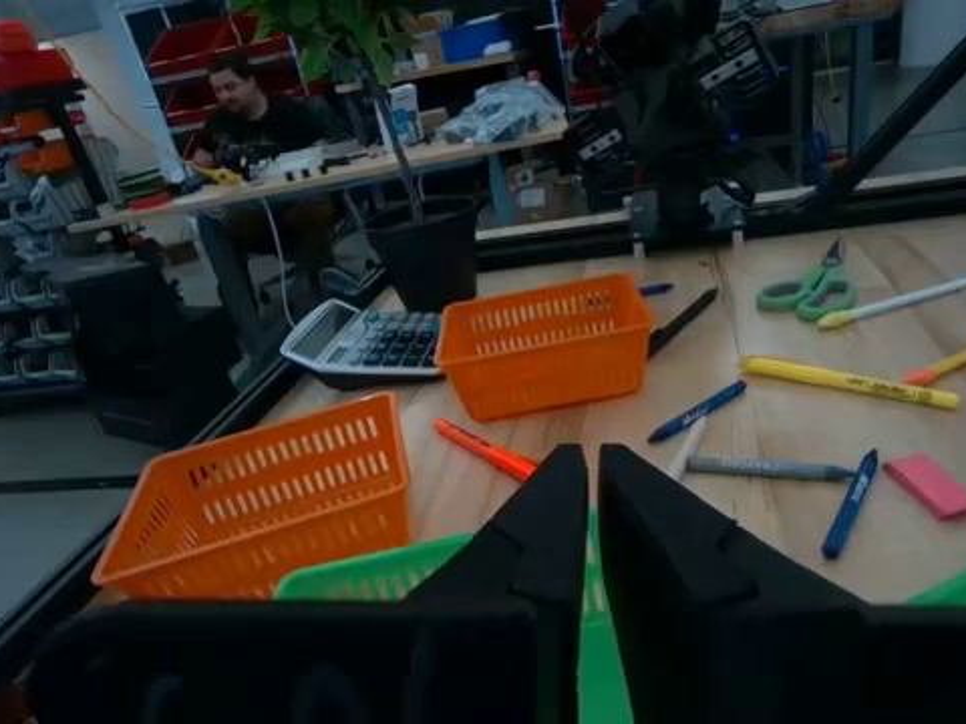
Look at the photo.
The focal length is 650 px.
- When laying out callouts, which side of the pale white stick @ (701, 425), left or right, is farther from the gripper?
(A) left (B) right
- (B) right
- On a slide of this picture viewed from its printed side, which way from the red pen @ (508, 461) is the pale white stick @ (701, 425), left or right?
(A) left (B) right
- (B) right
